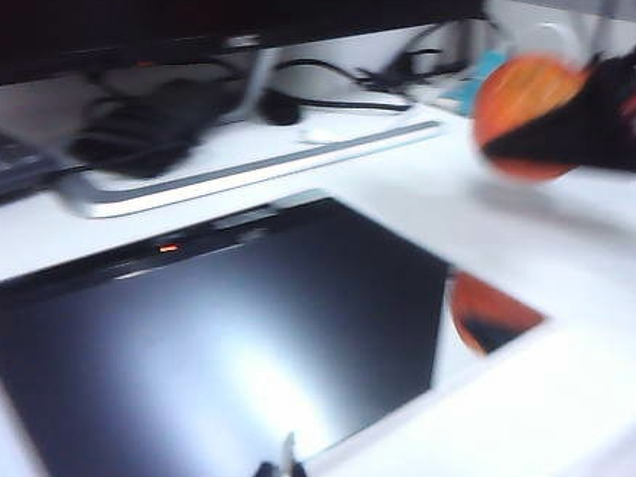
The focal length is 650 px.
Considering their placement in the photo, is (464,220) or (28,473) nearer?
(28,473)

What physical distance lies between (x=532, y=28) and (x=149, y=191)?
0.560 meters

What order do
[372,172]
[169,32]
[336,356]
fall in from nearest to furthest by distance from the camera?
[336,356] < [169,32] < [372,172]

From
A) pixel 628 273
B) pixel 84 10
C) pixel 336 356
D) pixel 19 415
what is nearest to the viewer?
pixel 19 415

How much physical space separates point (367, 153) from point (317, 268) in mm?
186

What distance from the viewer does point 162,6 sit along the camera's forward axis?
0.442 m

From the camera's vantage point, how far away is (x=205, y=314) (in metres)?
0.333

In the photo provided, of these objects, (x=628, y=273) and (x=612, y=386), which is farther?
(x=628, y=273)

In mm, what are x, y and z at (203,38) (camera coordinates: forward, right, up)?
(468, -81, 142)

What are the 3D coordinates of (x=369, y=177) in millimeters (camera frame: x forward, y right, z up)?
(493, 39, 47)

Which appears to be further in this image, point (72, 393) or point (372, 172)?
point (372, 172)

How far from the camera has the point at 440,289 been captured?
0.355m

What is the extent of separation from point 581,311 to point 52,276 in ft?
0.927

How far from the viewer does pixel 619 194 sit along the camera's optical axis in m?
0.468

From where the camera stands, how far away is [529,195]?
0.466m

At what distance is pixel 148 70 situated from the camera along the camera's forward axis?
1.915ft

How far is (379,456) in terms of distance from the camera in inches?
9.98

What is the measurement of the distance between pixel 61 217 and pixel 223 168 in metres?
0.121

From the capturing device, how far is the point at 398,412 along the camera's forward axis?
0.896 ft

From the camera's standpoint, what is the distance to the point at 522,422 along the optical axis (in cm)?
26.8

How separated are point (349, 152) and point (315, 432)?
299 millimetres

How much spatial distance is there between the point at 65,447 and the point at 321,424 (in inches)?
3.84

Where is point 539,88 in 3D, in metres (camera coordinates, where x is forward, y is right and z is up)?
(0.353, 0.122, 0.082)
